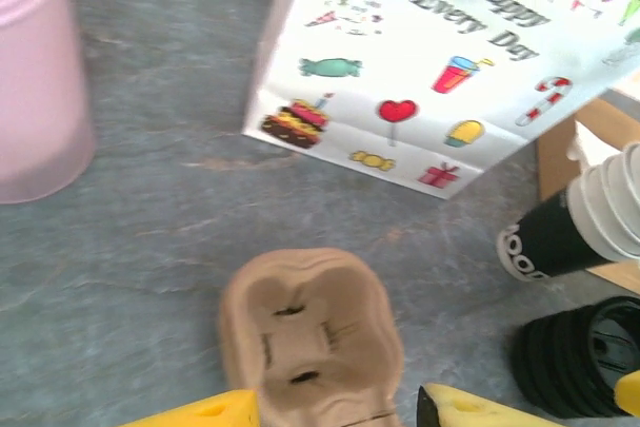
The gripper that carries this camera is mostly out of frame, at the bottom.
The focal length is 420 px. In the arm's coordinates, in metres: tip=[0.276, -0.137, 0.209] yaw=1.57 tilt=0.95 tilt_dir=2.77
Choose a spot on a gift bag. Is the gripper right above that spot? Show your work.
Gift bag: pixel (415, 94)
Going straight down, the gripper lands at: (197, 424)
Gap right in the image ≈ 0.108 m
Gap up in the image ≈ 0.215 m
Image right, in the arm's axes = (cos(yaw), sin(yaw)) = (cos(1.57), sin(1.57)) = (0.001, 1.000)
Image up, in the arm's axes = (-sin(yaw), cos(yaw)) = (-1.000, 0.001)
Move = gap right · image right + gap up · image up = 0.108 · (0.001, 1.000) + 0.215 · (-1.000, 0.001) = (-0.215, 0.108) m
Target = tip + move = (0.276, -0.137) + (-0.215, 0.108) = (0.061, -0.029) m
Distance to move = √((-0.215)² + 0.108²) = 0.241 m
Lined up (within 0.02 m)? 0.241 ≥ 0.02, so no
